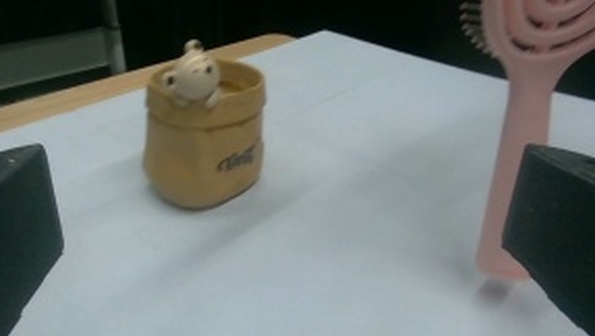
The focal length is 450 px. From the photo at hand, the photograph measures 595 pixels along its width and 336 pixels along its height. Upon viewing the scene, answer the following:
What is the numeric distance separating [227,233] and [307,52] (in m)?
0.379

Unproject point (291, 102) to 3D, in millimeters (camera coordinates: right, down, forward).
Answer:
(-7, -66, 463)

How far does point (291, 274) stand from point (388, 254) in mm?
64

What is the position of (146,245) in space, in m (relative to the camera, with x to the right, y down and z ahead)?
(-0.091, 0.047, 0.263)

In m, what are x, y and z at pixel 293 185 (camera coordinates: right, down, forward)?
(-0.004, 0.013, 0.332)

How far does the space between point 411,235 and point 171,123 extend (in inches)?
6.59

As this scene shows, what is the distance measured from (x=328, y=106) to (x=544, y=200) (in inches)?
15.00

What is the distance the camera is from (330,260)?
0.267 meters

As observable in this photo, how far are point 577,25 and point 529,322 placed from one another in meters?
0.146

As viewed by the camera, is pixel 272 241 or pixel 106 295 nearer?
pixel 106 295

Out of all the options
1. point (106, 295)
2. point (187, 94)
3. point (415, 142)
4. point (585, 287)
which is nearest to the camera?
point (585, 287)

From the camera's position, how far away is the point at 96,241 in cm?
26.2

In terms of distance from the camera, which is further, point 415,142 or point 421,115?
point 421,115

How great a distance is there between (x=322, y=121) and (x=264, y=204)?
147 mm

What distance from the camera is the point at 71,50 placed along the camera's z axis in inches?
66.62

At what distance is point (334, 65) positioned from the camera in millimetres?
566

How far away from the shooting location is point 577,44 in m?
0.197

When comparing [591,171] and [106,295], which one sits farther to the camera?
[106,295]

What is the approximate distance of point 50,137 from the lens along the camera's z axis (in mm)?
364

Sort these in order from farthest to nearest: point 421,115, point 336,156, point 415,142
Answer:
point 421,115 → point 415,142 → point 336,156

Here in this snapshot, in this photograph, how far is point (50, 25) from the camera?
5.309ft

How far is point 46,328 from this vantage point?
0.675 ft

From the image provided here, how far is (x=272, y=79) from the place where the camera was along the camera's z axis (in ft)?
1.682
